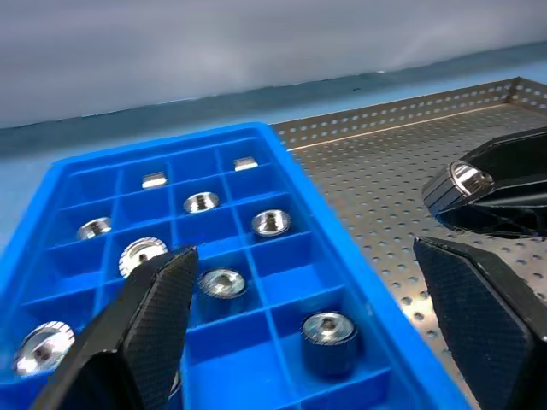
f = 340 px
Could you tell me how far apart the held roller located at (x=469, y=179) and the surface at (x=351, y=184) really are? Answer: roughly 215 mm
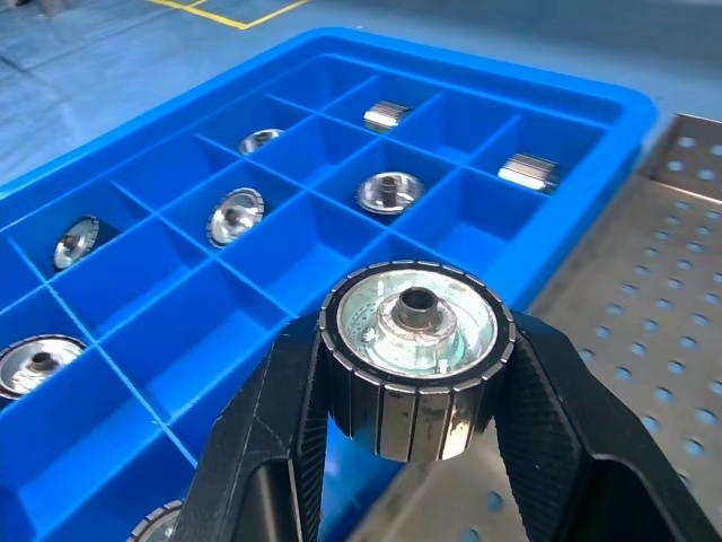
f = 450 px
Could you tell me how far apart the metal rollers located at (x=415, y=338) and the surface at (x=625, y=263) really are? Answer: roughly 186 mm
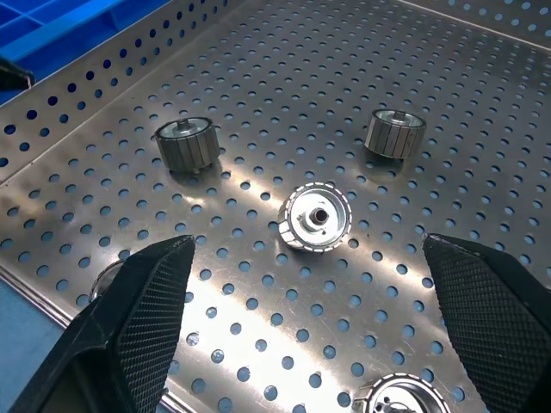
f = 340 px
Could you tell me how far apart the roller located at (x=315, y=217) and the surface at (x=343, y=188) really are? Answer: roughly 56 mm
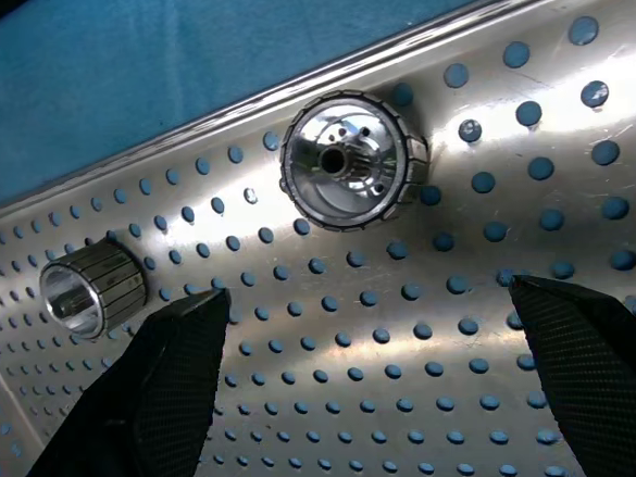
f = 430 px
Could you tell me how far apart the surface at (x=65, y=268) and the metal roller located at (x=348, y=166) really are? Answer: roughly 152 mm
